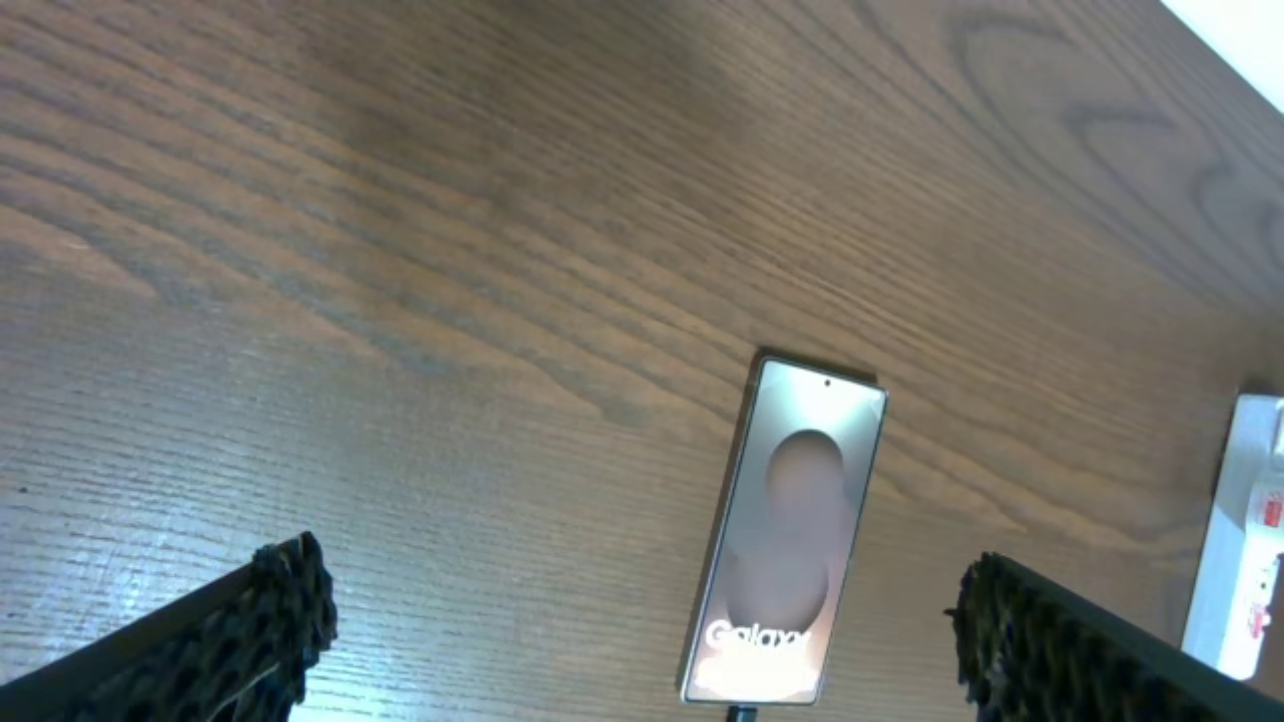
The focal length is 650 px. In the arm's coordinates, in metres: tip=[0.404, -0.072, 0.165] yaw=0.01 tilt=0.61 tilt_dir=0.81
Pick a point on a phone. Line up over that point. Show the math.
Phone: at (813, 410)
Going straight down, the gripper lands at: (449, 434)
Gap right in the picture ≈ 0.166 m
Gap up in the picture ≈ 0.003 m
Picture right, in the arm's axes = (cos(yaw), sin(yaw)) = (cos(0.01), sin(0.01)) = (1.000, 0.010)
Picture up, in the arm's axes = (-sin(yaw), cos(yaw)) = (-0.010, 1.000)
Move = gap right × picture right + gap up × picture up = 0.166 × (1.000, 0.010) + 0.003 × (-0.010, 1.000) = (0.166, 0.005) m
New position = tip + move = (0.404, -0.072) + (0.166, 0.005) = (0.570, -0.067) m
Length of the move = √(0.166² + 0.005²) = 0.166 m
Already lined up (within 0.02 m)? 0.166 ≥ 0.02, so no
